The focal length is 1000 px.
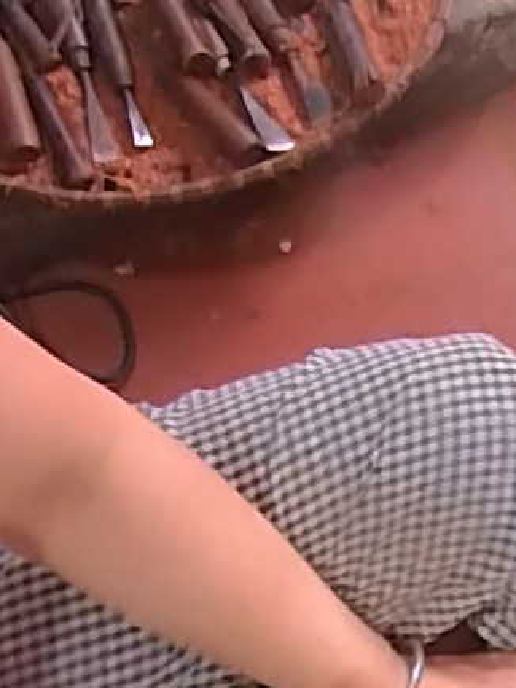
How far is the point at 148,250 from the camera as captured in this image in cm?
83.6

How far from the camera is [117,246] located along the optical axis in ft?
2.78

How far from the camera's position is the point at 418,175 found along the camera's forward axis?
2.714ft

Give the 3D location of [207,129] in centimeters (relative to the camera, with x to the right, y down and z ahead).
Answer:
(-3.7, -15.9, 73.5)

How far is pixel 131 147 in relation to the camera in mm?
748

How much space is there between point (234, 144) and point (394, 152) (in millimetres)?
167

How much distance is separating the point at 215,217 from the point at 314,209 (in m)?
0.08

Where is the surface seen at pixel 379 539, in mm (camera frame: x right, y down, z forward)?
(63, 99, 520)

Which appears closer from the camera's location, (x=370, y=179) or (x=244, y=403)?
(x=244, y=403)

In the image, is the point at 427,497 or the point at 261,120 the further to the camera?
the point at 261,120

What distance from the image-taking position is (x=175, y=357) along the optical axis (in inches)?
33.08

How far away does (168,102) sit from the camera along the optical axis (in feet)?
2.44

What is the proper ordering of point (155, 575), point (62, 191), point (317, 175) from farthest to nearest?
point (317, 175) → point (62, 191) → point (155, 575)

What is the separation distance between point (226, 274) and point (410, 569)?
35.2 cm

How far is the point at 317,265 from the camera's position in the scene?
81.1 centimetres

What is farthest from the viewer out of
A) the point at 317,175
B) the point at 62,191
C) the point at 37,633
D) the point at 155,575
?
the point at 317,175

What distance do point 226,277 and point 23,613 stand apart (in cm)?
36.7

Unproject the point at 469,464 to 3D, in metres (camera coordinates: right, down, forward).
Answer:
(0.106, 0.060, 0.507)

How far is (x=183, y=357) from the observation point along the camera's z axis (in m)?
0.84

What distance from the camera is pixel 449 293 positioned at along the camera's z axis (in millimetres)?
805

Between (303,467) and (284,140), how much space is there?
297 millimetres

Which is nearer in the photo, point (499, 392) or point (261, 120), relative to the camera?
point (499, 392)

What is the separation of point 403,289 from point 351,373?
286 millimetres
